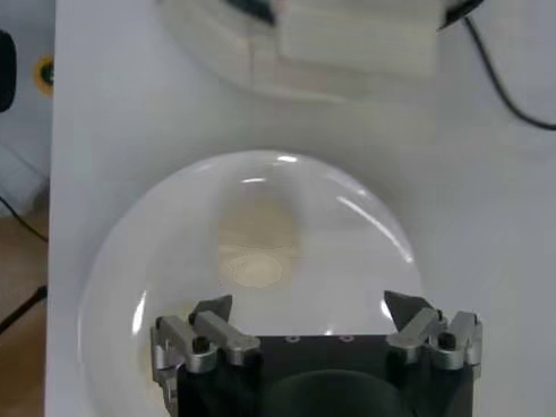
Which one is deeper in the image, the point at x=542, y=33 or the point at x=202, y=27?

point at x=542, y=33

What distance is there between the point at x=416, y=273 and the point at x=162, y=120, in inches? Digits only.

11.2

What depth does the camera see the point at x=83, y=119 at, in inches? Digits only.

13.4

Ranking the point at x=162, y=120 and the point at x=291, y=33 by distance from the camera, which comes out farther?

point at x=162, y=120

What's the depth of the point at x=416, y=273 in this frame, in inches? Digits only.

14.2

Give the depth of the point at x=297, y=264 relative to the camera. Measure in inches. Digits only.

14.2

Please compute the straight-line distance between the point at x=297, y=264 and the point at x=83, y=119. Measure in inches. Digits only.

9.3

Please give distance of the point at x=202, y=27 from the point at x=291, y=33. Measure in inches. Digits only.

8.7

